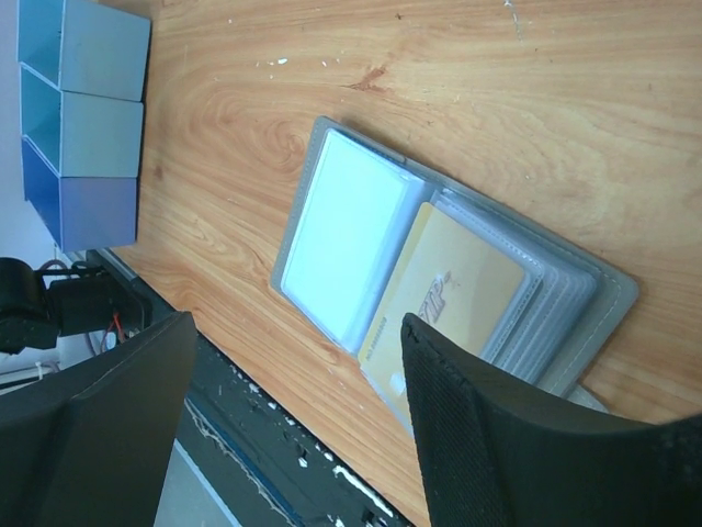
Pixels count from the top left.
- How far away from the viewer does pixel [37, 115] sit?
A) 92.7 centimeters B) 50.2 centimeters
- B
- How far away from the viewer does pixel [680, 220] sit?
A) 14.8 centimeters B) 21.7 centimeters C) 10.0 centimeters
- A
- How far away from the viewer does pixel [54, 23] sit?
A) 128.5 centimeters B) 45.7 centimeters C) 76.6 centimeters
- B
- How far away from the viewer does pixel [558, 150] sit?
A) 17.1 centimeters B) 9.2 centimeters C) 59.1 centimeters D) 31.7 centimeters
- A
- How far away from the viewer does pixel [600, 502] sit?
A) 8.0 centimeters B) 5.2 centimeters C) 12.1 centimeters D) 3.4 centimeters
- B
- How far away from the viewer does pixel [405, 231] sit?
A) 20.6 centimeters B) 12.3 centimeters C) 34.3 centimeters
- A
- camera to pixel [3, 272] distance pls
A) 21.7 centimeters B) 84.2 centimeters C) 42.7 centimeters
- C
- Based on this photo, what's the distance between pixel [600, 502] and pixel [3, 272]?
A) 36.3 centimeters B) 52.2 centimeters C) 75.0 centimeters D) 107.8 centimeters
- B
